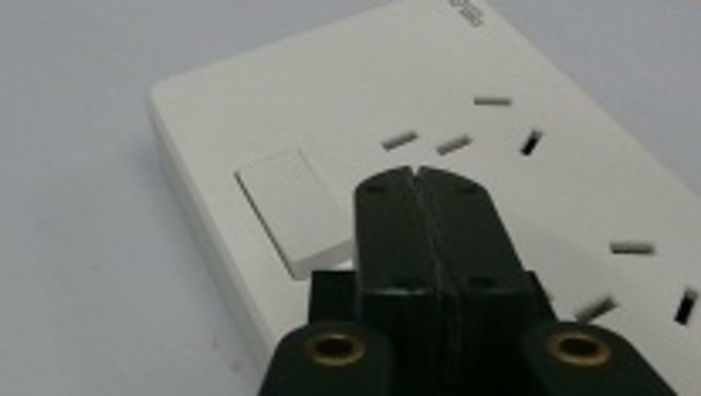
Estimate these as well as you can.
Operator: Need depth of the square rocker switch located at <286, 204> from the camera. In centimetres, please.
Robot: 13.9
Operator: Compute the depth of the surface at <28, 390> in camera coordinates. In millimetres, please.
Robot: 143
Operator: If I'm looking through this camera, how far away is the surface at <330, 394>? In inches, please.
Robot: 2.6
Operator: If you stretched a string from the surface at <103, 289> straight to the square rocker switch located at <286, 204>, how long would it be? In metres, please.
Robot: 0.049
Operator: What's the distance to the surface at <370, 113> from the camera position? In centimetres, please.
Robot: 15.5
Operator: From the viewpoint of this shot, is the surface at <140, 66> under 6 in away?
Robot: no
